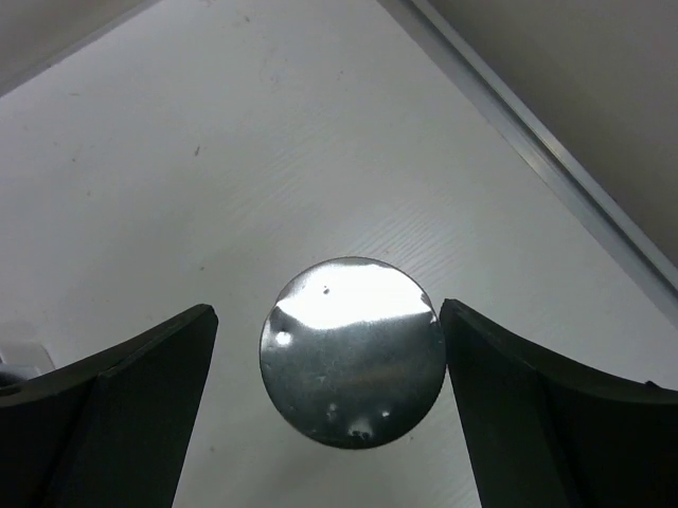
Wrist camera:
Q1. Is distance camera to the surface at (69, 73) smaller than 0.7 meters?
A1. Yes.

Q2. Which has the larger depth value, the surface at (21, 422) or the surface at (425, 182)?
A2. The surface at (425, 182).

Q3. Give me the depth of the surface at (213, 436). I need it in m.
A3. 0.261 meters.

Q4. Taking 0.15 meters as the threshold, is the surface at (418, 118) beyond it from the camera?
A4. Yes.

